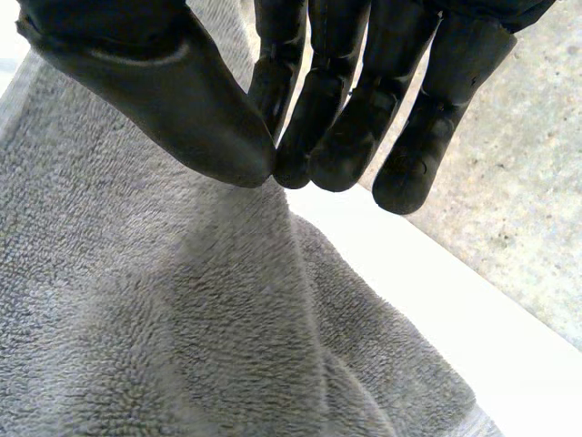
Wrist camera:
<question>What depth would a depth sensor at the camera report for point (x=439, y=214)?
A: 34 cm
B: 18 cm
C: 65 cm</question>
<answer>C</answer>
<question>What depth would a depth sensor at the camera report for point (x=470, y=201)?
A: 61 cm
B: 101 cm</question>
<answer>A</answer>
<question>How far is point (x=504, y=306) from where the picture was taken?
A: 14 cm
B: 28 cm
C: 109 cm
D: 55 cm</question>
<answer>D</answer>
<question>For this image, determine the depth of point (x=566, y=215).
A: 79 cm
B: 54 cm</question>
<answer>B</answer>
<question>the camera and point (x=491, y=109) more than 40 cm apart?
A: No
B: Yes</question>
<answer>B</answer>
